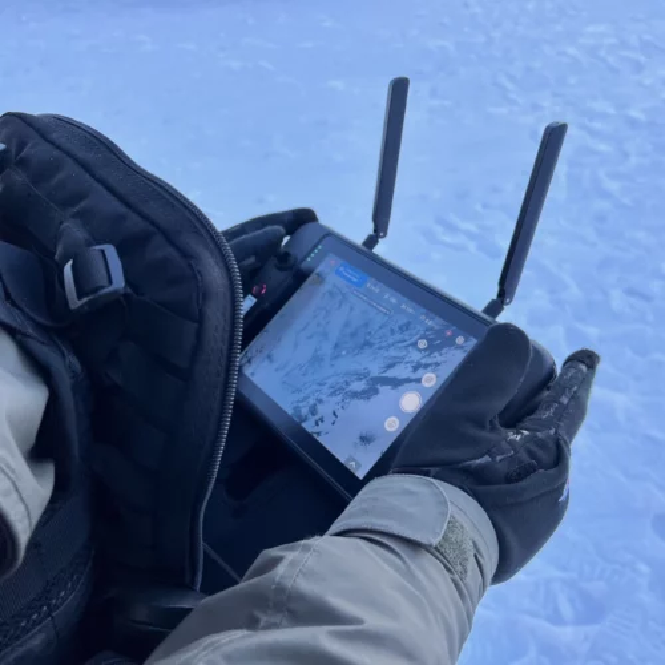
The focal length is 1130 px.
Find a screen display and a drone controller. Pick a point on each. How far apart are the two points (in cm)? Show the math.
Screen display: pixel (354, 361), depth ~ 82.8 cm
Drone controller: pixel (379, 298), depth ~ 84.7 cm
Gap in the image plane ~ 5.0 cm
Depth gap = 84.7 - 82.8 = 1.9 cm
Distance = sqrt(gap in the image plane**2 + depth gap**2) = sqrt(5.0**2 + 1.9**2) = 5.3 cm
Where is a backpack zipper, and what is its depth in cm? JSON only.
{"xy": [238, 313], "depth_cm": 67.9}
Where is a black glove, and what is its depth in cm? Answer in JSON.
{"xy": [502, 451], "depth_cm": 72.0}
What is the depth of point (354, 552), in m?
0.63
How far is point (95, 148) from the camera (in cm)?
73.0
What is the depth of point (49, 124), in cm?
75.1
